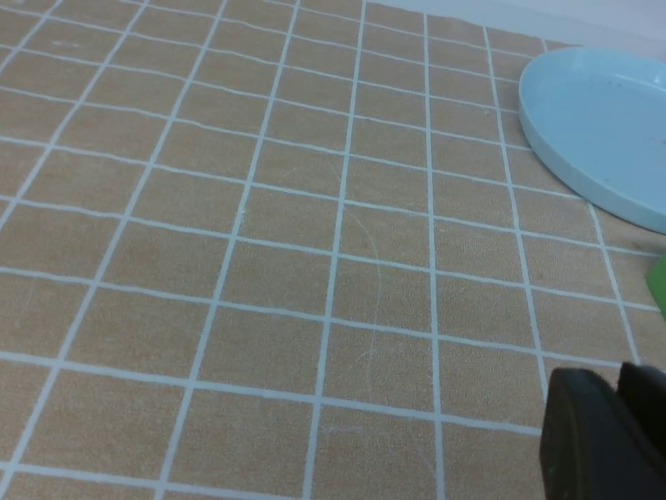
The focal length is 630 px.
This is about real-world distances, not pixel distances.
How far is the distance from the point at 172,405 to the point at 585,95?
357mm

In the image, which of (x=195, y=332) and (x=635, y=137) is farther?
(x=635, y=137)

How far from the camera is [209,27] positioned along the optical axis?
424mm

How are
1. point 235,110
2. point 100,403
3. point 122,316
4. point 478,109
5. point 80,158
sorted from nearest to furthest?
point 100,403 < point 122,316 < point 80,158 < point 235,110 < point 478,109

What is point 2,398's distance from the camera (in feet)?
0.747

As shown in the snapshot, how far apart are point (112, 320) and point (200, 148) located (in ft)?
0.384

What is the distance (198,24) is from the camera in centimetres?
42.2

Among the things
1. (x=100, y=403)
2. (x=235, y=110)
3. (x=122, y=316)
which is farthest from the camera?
(x=235, y=110)

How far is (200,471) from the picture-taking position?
220 mm

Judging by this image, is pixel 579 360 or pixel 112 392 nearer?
pixel 112 392

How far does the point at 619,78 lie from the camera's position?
1.503 feet

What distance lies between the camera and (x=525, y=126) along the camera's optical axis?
389 mm

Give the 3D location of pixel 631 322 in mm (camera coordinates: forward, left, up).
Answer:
(301, -146, -36)

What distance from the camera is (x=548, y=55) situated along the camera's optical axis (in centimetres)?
44.0

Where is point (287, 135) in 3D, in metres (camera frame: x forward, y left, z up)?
(0.359, 0.026, 0.065)

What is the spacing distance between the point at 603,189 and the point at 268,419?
0.229m

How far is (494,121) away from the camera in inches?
15.94

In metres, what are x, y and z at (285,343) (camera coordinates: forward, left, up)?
(0.262, 0.020, -0.039)

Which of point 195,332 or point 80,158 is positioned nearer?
point 195,332

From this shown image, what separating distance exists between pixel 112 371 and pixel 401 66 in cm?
29.0

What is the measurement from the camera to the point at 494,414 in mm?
253

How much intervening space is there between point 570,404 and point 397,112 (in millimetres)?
313

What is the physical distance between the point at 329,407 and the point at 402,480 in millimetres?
39
